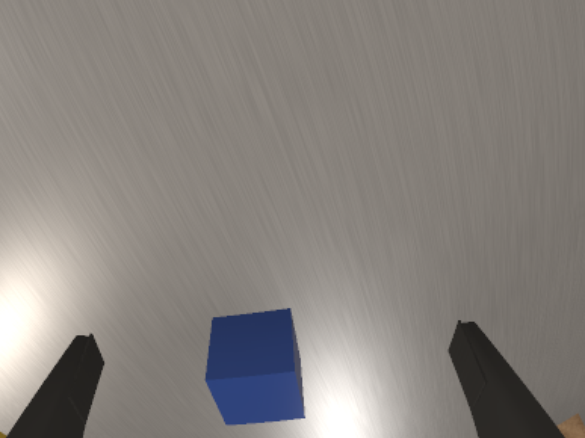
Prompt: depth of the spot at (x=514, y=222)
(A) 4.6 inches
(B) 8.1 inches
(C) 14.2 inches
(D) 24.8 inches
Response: A

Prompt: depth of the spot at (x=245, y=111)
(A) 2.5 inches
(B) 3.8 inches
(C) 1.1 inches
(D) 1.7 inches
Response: B

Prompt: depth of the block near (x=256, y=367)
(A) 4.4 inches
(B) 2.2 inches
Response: A

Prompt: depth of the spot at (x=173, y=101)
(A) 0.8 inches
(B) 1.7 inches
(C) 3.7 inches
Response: C

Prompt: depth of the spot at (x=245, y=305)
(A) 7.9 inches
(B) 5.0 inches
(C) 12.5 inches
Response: B

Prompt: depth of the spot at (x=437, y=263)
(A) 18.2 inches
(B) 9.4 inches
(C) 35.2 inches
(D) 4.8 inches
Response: D

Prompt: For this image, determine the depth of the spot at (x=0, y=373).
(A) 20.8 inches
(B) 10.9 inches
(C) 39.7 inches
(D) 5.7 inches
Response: D

